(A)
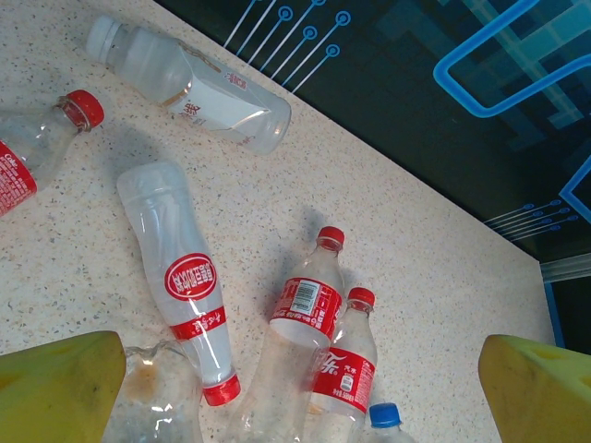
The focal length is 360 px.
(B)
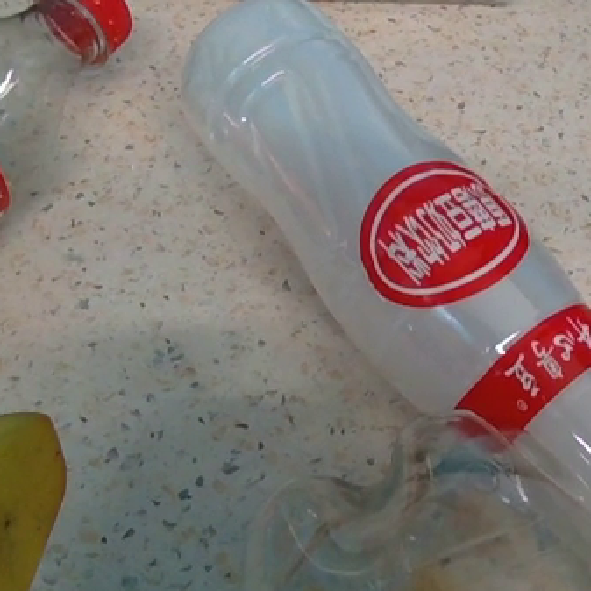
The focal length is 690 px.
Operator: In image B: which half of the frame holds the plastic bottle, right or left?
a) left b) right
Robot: b
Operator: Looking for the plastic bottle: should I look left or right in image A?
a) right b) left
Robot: b
